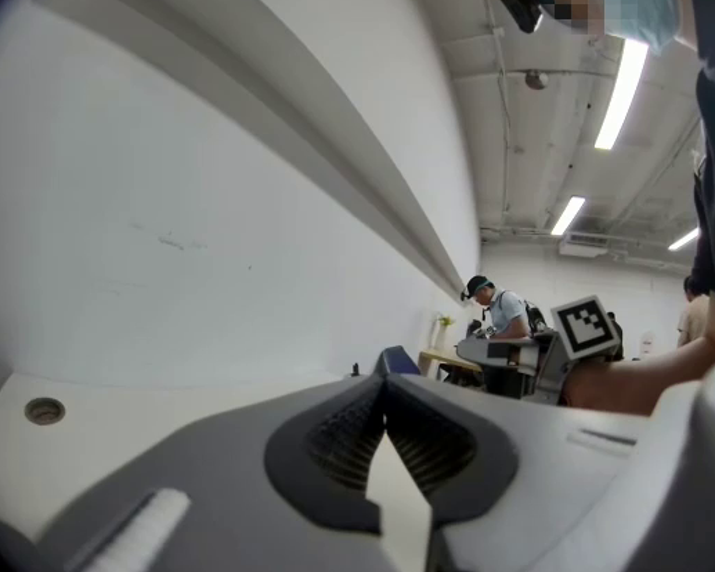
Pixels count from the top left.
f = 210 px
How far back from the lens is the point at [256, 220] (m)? 0.457
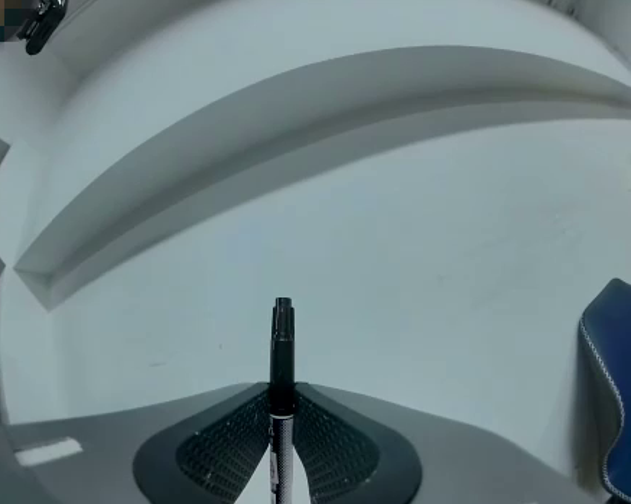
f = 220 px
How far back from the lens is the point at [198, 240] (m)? 0.463
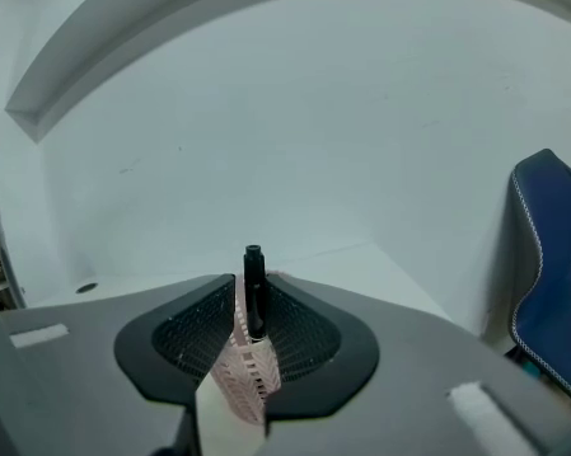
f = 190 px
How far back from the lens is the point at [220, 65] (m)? 0.294
